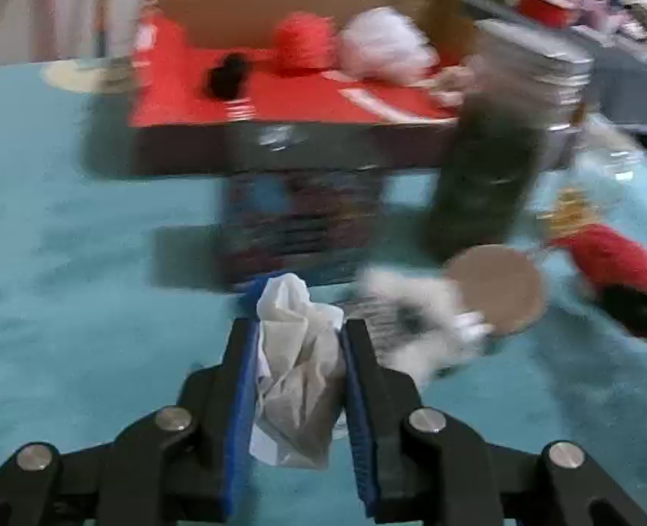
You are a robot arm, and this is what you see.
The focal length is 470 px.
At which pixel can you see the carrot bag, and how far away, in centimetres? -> no carrot bag in this image
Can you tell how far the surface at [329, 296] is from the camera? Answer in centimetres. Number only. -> 21.8
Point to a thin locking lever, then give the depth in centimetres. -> not in view
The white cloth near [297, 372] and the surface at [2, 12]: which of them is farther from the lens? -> surface at [2, 12]
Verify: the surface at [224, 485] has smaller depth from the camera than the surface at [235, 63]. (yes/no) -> yes
